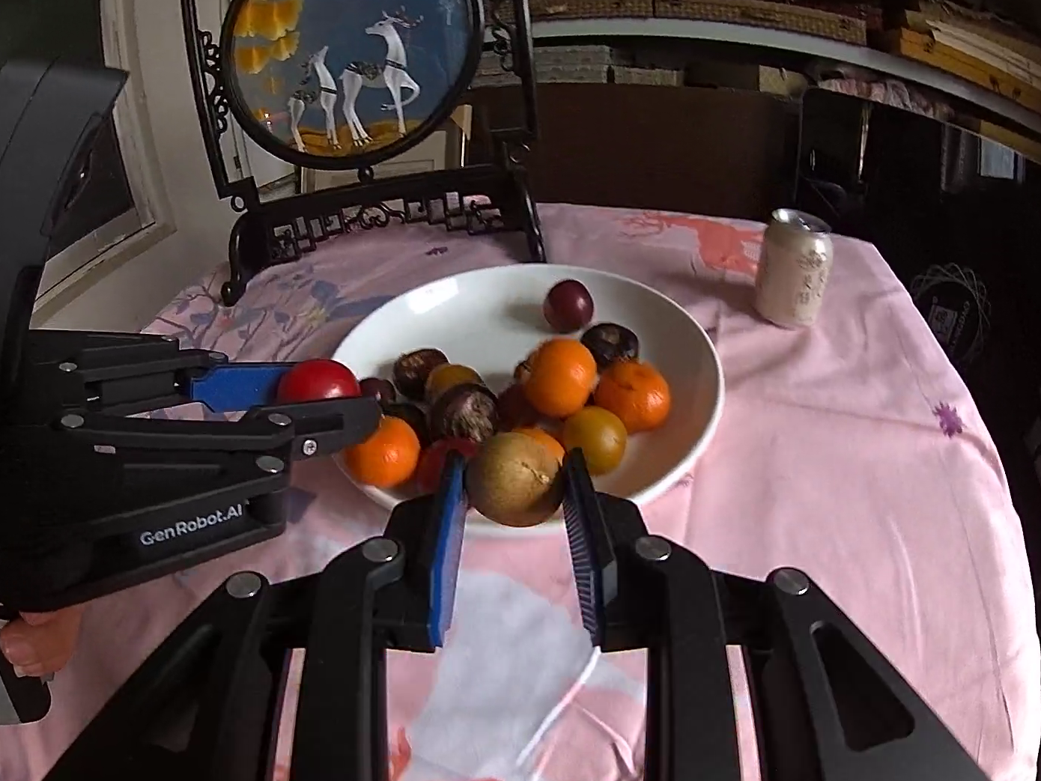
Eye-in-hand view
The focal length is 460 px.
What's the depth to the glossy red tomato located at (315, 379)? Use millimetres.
154 millimetres from the camera.

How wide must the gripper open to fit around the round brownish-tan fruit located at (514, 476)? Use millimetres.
Around 23 millimetres across.

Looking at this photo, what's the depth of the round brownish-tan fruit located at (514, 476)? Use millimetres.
About 109 millimetres from the camera.

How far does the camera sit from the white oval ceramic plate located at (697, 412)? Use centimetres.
Looks like 24.8 centimetres.

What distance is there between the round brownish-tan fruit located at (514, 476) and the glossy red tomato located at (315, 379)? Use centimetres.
Close to 8.7 centimetres.

